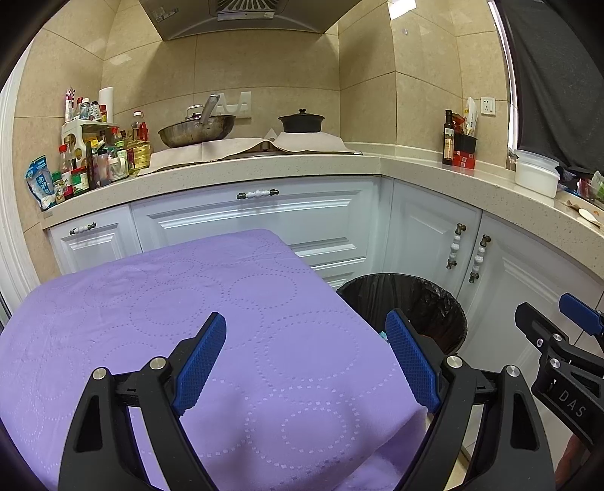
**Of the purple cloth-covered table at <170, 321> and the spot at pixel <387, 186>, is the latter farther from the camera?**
Yes

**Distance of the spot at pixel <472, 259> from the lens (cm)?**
Approx. 44.3 centimeters

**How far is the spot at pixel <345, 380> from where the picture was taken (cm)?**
Approx. 20.6 centimeters

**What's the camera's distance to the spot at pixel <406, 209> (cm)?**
Approx. 65.6 centimeters

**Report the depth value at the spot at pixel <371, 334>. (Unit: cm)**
Approx. 26.3 centimeters

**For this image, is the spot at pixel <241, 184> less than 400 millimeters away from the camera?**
No

